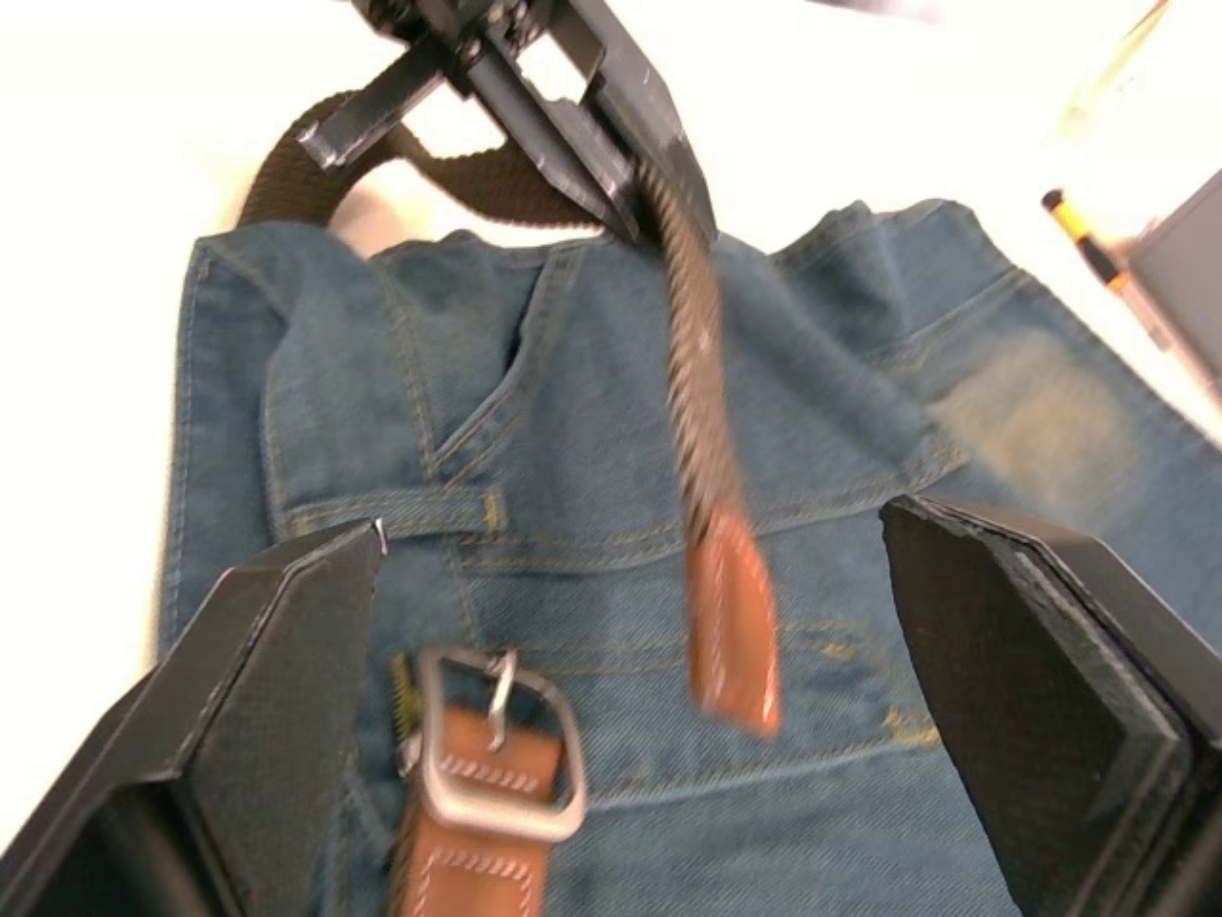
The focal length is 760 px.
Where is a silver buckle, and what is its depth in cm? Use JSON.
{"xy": [464, 807], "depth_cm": 15.7}
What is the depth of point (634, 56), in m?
0.188
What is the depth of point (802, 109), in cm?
51.1
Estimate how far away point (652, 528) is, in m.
0.251
